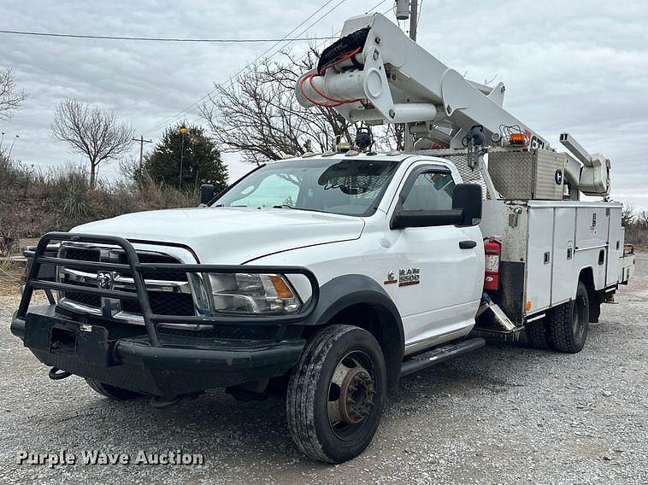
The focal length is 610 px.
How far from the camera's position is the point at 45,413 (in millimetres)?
4566

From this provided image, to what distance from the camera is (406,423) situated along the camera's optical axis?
14.7 feet

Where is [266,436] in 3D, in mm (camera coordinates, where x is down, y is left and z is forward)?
(1333, 395, 4180)

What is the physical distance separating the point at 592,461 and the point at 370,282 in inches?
70.8

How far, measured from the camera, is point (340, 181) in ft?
15.6

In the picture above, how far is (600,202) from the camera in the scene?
7.33m

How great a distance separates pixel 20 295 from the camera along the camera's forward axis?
992 cm

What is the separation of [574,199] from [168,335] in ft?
21.8

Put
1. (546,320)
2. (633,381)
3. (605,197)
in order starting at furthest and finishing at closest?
1. (605,197)
2. (546,320)
3. (633,381)

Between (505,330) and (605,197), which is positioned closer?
(505,330)

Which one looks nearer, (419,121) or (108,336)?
(108,336)

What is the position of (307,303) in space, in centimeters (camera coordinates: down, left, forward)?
(34, 9, 342)

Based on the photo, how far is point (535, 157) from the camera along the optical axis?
20.3 feet

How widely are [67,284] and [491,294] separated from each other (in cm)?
375

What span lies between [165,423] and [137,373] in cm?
131

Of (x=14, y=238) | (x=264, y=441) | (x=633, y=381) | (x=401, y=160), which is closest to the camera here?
(x=264, y=441)

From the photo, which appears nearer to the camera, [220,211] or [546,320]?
[220,211]

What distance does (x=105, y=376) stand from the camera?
341 cm

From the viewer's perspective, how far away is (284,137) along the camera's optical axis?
20.6 m

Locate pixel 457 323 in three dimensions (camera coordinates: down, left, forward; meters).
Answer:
(0.67, -1.12, 5.09)

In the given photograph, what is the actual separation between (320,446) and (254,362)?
0.74 m

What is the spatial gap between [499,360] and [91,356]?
15.0 ft

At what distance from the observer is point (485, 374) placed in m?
5.98
